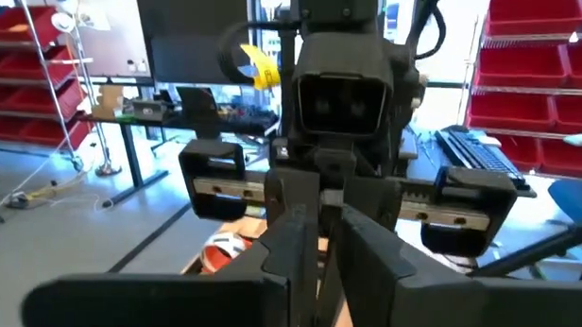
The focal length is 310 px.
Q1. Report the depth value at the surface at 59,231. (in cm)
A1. Approx. 241.6 centimeters.

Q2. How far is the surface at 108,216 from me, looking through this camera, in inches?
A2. Approx. 102.6 inches.

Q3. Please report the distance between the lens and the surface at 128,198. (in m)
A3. Approx. 2.904 meters.

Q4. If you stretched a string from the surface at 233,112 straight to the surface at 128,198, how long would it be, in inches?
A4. Approx. 56.6 inches.

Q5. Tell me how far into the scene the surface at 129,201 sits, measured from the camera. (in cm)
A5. Approx. 284.9 centimeters.

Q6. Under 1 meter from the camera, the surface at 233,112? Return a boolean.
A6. False

